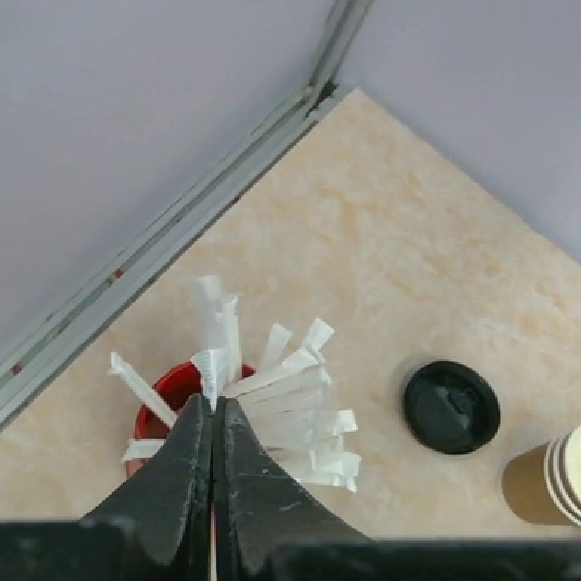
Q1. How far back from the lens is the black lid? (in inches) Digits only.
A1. 24.8

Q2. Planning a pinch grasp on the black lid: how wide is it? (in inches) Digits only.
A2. 3.7

